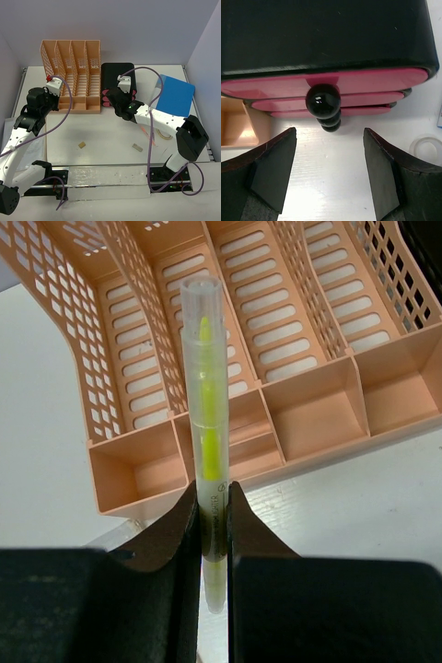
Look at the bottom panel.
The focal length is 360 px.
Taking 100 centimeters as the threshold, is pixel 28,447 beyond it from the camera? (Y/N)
N
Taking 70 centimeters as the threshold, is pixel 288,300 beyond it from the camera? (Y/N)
N
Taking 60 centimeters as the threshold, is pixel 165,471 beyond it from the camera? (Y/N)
N
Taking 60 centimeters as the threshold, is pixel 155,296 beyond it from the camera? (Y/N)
N
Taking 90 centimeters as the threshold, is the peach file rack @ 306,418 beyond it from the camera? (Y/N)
N
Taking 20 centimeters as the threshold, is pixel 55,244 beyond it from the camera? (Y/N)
Y
